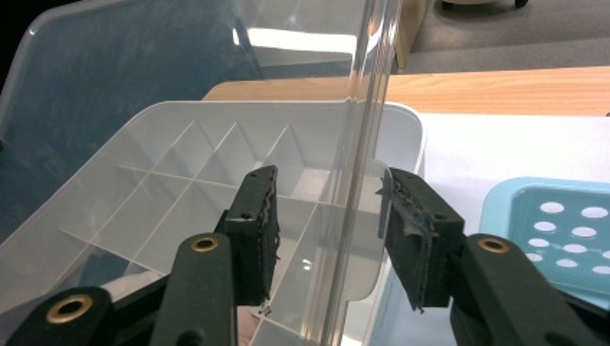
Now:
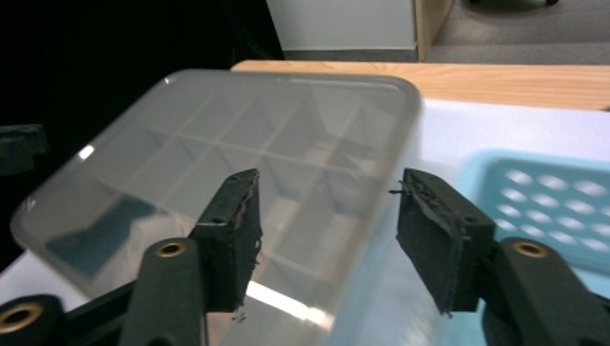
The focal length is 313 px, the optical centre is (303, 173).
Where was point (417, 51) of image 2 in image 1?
[397, 59]
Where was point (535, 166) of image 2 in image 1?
[570, 195]
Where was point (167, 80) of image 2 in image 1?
[142, 113]
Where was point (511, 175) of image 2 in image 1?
[543, 206]
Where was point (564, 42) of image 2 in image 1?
[537, 42]
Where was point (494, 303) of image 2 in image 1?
on the gripper
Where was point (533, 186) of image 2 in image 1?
[567, 217]
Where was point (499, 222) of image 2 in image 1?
[530, 256]
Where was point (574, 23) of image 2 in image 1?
[544, 24]
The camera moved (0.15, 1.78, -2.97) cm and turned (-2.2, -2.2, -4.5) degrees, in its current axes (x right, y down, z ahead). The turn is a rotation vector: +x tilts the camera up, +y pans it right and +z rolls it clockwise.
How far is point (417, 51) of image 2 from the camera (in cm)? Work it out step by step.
Same point in image 1: (397, 59)
Lens distortion: small
Corrected for the turn = (397, 59) rotated by (2.2, 2.2, 4.5) degrees = (421, 52)
Shift in x = 421 - 417 = 4 px, too small to triangulate
Depth by eye ~ 137.4 cm
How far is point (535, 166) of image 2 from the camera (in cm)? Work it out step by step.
Same point in image 1: (570, 195)
Lens distortion: small
Corrected for the turn = (570, 195) rotated by (2.2, 2.2, 4.5) degrees = (588, 206)
Shift in x = 588 - 535 = 53 px
Pixels from centre = 588 - 303 = 285 px
Depth = (focal length * move right - pixels from centre * move ahead) / shift = (313 * 0.15 - 285 * (-2.97)) / 53 = (46.95 - (-846.45)) / 53 = 893.4 / 53 = 16.9 cm
